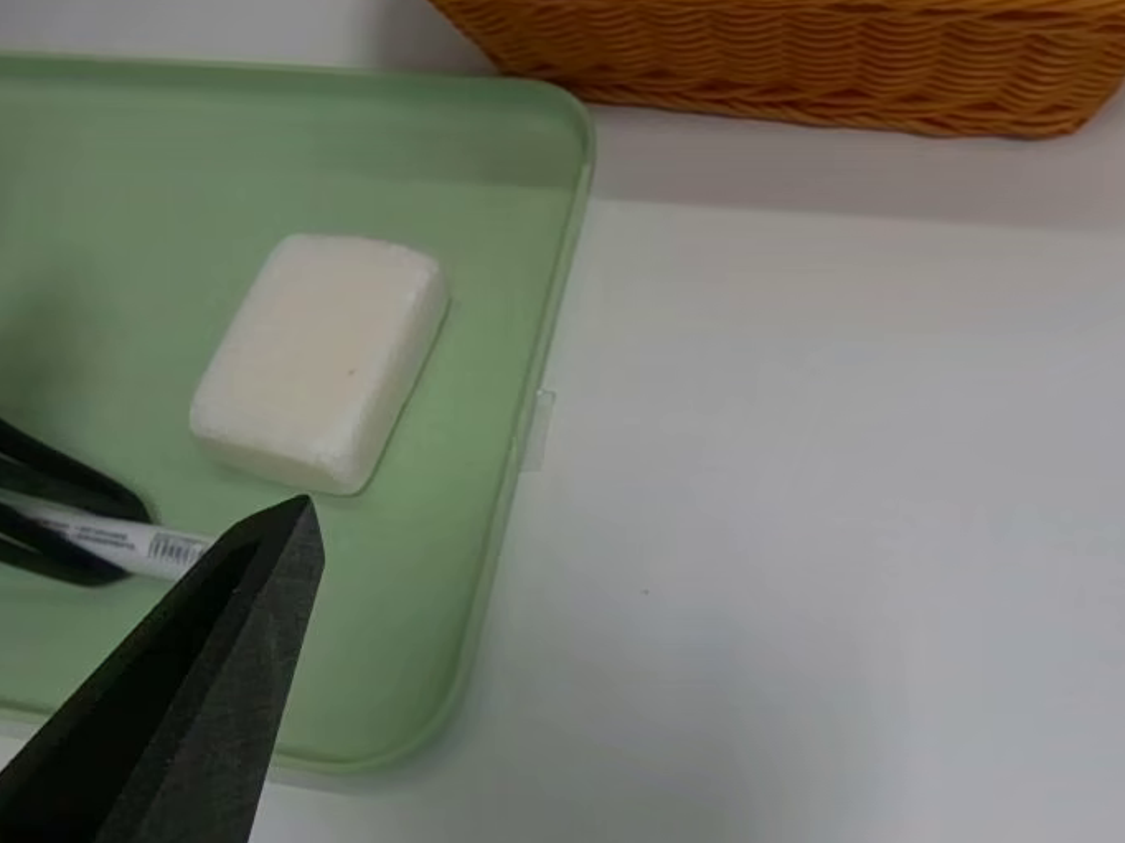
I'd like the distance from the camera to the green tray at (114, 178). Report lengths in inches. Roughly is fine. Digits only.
16
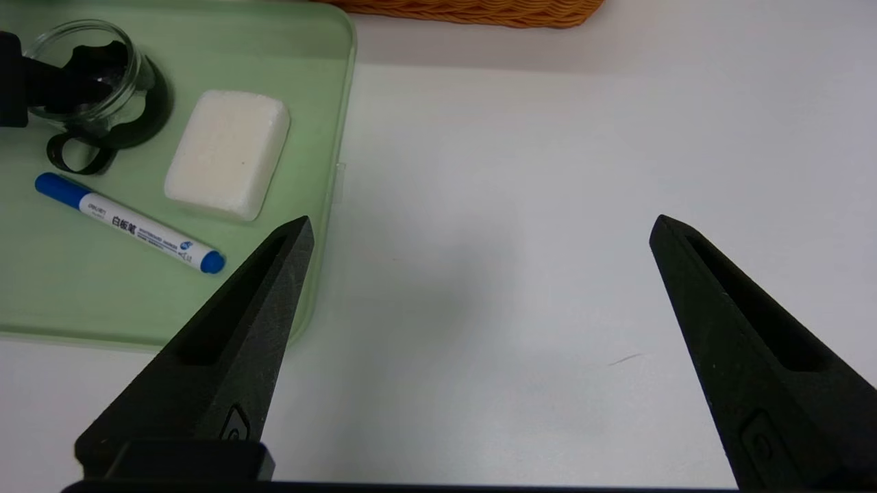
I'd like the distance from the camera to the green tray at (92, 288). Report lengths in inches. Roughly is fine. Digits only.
12
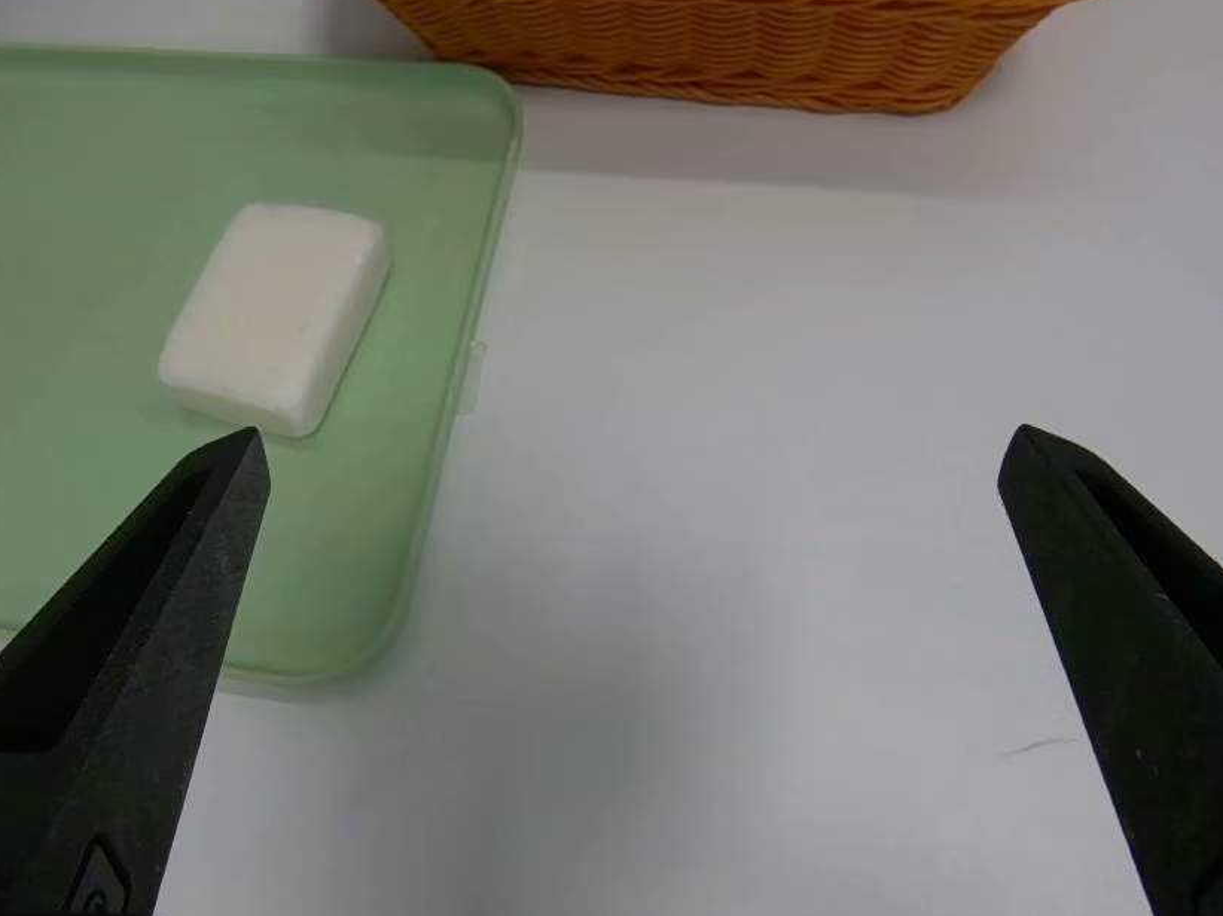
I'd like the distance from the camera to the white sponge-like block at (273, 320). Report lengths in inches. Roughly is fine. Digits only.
13
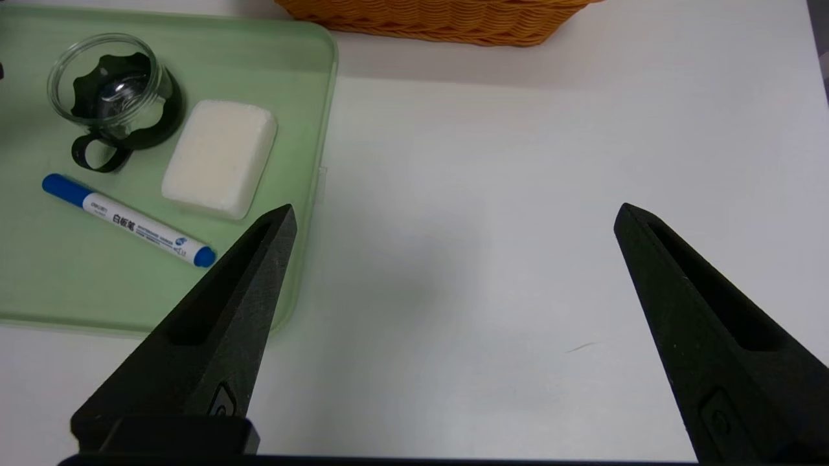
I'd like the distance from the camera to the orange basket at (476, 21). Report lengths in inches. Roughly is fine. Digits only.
13
